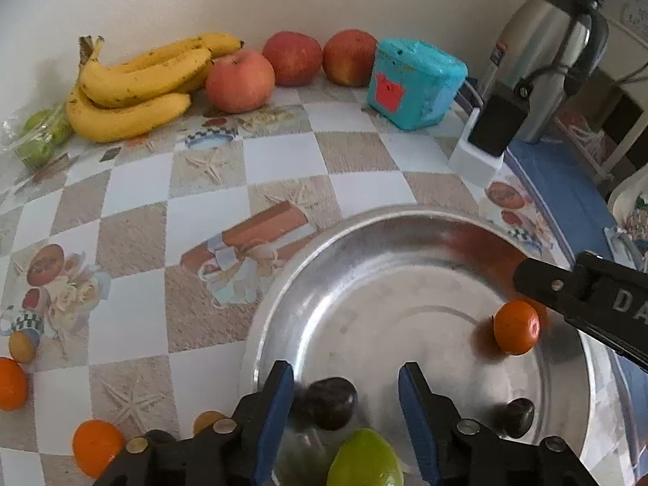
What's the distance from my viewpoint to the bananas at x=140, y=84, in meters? Depth: 0.199 meters.
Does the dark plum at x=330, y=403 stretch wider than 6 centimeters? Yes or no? No
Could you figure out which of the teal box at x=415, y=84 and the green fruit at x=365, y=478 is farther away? The teal box is deeper.
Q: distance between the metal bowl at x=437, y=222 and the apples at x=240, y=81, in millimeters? Somewhere around 224 millimeters.
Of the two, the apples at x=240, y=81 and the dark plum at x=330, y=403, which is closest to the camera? The dark plum is closer.
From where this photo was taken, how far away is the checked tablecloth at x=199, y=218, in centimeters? 20.5 centimeters from the camera.
